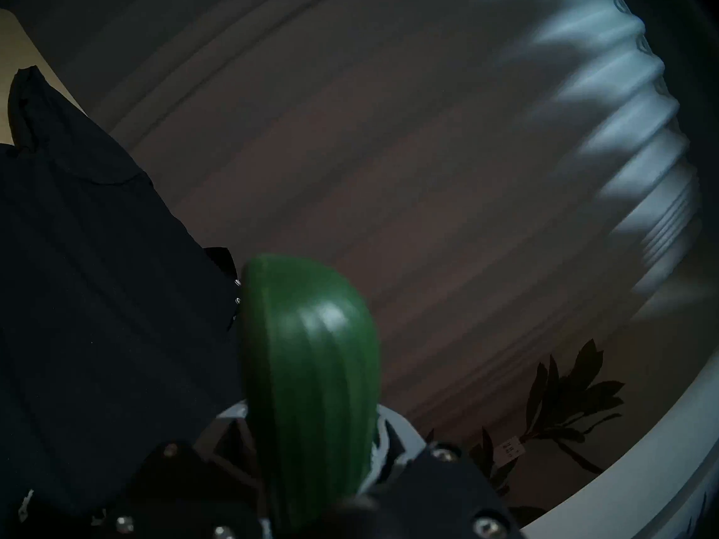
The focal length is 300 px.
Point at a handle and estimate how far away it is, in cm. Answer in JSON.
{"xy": [310, 387], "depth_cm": 6.6}
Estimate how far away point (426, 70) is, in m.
0.843
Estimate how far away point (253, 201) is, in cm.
94.6
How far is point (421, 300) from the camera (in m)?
1.126
